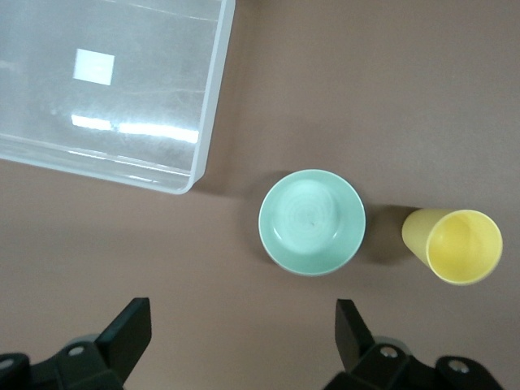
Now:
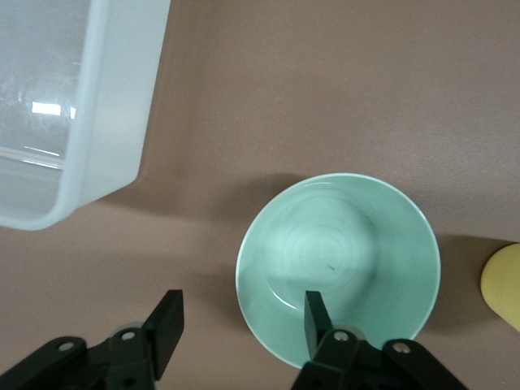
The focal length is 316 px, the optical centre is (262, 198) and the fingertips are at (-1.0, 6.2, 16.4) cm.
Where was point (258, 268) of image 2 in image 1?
[271, 224]
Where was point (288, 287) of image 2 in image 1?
[287, 234]
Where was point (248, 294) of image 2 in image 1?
[266, 237]
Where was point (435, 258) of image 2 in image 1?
[363, 215]
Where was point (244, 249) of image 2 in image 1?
[262, 212]
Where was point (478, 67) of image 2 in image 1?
[394, 107]
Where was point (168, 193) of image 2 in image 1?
[220, 183]
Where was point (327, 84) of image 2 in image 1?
[307, 120]
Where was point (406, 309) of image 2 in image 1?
[350, 244]
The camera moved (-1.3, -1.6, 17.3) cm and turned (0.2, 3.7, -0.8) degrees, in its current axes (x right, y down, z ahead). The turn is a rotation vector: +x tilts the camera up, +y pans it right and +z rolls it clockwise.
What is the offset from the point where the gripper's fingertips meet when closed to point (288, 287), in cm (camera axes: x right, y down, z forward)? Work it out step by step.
Match in image 1: (287, 234)
Lens distortion: small
With the camera's turn undone = (287, 234) rotated by (-0.2, -3.7, 0.8) degrees = (266, 235)
Shift in y = 235 - 287 = -52 px
Pixels from centre = 235 - 198 = 37 px
Depth = (focal length * move down - pixels from centre * move ahead) / shift = (316 * (-1.6) - 37 * 17.3) / (-52) = (-505.6 - 640.1) / (-52) = -1145.7 / (-52) = 22.0 cm
Right of the camera = (x - centre x) * depth / focal length = (288 - 262) * 22.0 / 316 = 1.8 cm
Down from the camera = (y - centre y) * depth / focal length = (287 - 198) * 22.0 / 316 = 6.2 cm
Offset = (right, down, depth) - fingertips = (1.8, 6.2, 22.0) - (-1.0, 6.2, 16.4) = (2.8, 0.0, 5.6) cm
Between the fingers? no
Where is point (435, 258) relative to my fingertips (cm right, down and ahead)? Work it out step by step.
Match in image 1: (363, 215)
Lens distortion: small
With the camera's turn undone = (363, 215) rotated by (-0.2, -3.7, 0.8) degrees = (341, 217)
Shift in x = 341 - 435 = -94 px
Pixels from centre = 341 - 262 = 79 px
Depth = (focal length * move right - pixels from centre * move ahead) / shift = (316 * (-1.3) - 79 * 17.3) / (-94) = (-410.8 - 1366.7) / (-94) = -1777.5 / (-94) = 18.9 cm
Right of the camera = (x - centre x) * depth / focal length = (435 - 262) * 18.9 / 316 = 10.3 cm
Down from the camera = (y - centre y) * depth / focal length = (258 - 198) * 18.9 / 316 = 3.6 cm
Offset = (right, down, depth) - fingertips = (10.3, 3.6, 18.9) - (-1.0, 6.2, 16.4) = (11.3, -2.6, 2.5) cm
Between the fingers? no
